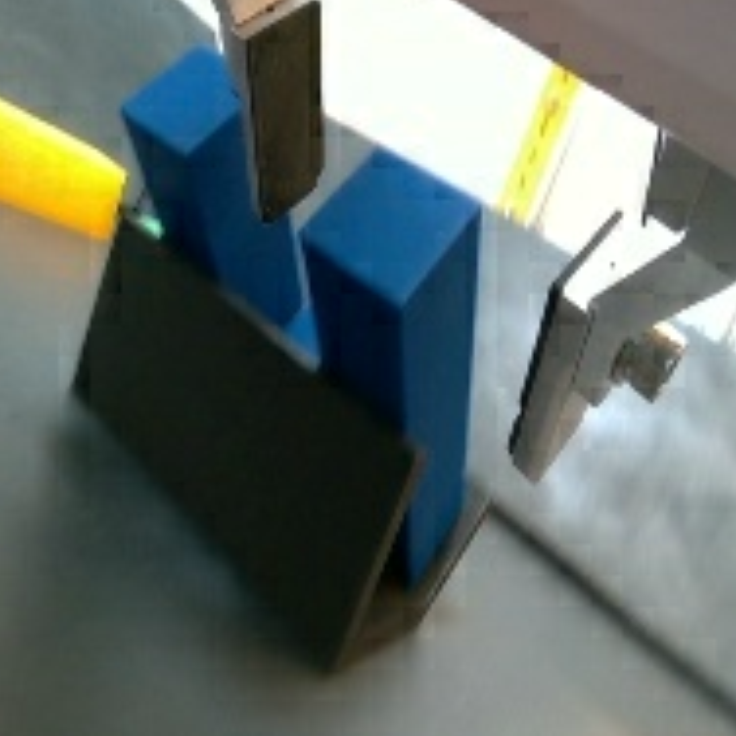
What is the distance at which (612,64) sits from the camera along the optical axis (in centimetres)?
7.1

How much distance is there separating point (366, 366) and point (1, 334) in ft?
0.466

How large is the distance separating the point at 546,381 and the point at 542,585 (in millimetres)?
217

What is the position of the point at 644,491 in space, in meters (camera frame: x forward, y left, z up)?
(0.369, -0.167, -0.056)

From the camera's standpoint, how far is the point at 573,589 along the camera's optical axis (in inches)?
13.32

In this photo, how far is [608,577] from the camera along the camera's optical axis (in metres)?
0.341

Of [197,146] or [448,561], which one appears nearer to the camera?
[197,146]

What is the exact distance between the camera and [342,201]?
0.468 feet

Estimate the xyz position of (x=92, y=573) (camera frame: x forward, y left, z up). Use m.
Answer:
(0.134, 0.062, -0.035)

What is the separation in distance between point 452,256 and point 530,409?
31mm

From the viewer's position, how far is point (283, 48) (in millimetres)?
142

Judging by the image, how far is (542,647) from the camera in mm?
243

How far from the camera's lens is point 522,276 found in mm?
474

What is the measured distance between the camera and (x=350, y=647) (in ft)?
0.516

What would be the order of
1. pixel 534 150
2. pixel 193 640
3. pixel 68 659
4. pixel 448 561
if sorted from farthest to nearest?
pixel 534 150
pixel 448 561
pixel 193 640
pixel 68 659

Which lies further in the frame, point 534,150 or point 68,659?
point 534,150

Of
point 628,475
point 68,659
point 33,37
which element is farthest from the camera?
point 33,37

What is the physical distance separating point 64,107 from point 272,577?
1.412 ft

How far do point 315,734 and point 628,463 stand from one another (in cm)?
30.3

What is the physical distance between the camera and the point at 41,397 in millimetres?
189

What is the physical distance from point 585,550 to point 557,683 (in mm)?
140

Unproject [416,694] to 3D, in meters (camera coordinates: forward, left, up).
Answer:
(0.166, -0.014, -0.068)

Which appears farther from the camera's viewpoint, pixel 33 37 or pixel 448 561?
pixel 33 37
